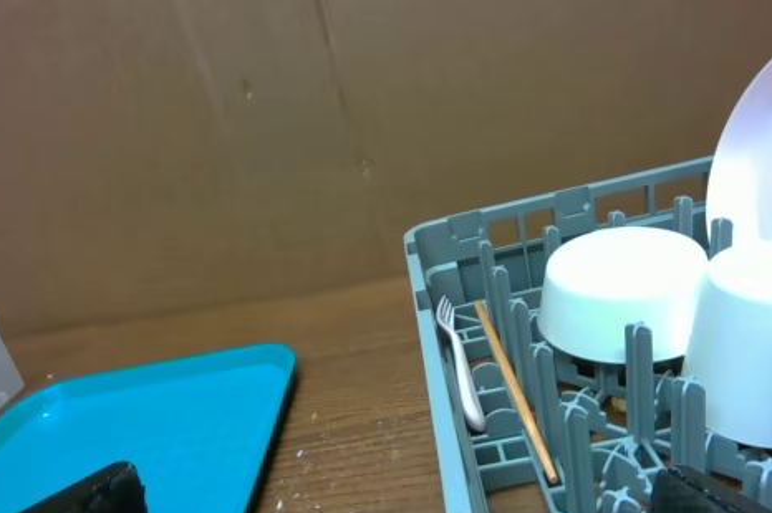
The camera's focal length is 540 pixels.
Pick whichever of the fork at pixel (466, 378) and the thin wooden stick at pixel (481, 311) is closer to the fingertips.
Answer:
fork
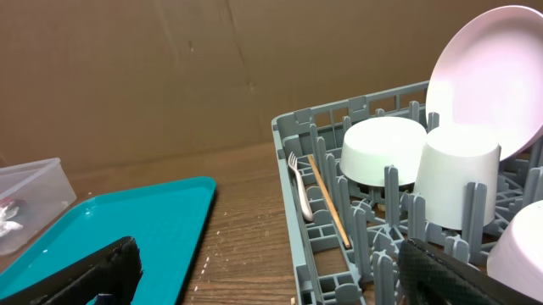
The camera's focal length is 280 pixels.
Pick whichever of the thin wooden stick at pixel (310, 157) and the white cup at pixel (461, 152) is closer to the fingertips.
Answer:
white cup
